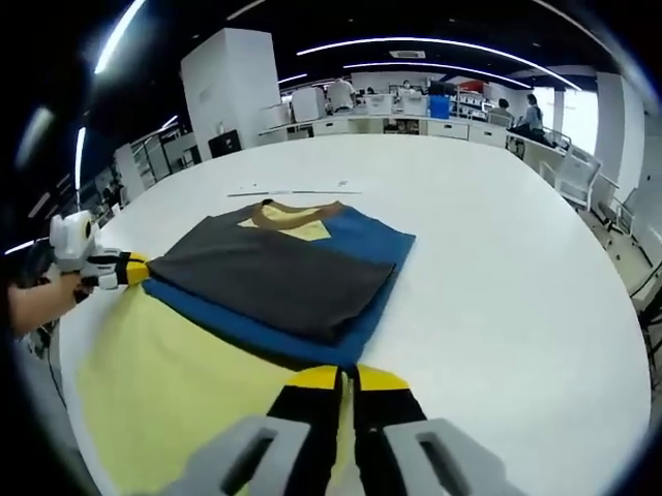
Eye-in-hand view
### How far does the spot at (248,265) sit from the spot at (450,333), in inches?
7.5

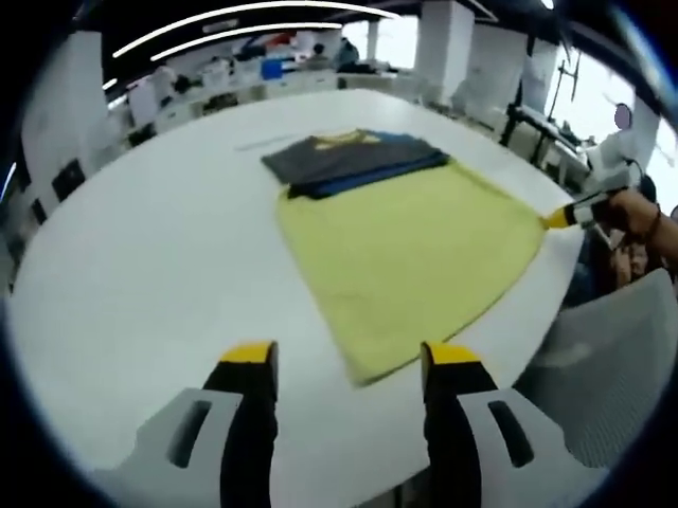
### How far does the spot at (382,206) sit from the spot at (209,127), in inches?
27.4

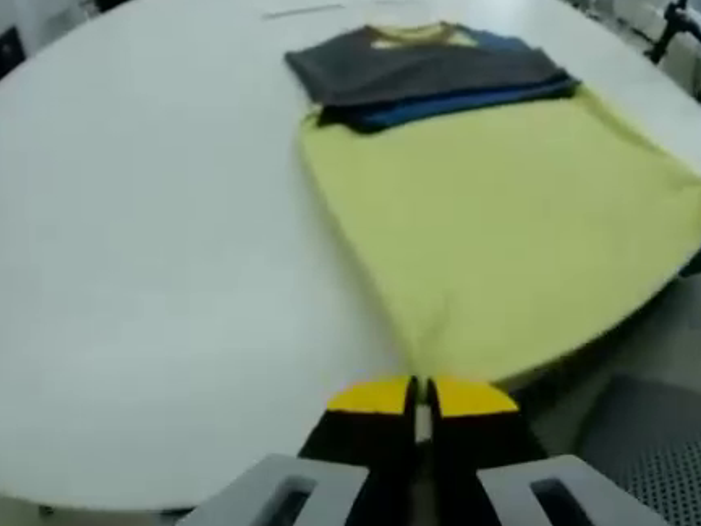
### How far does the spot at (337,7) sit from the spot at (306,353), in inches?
20.5

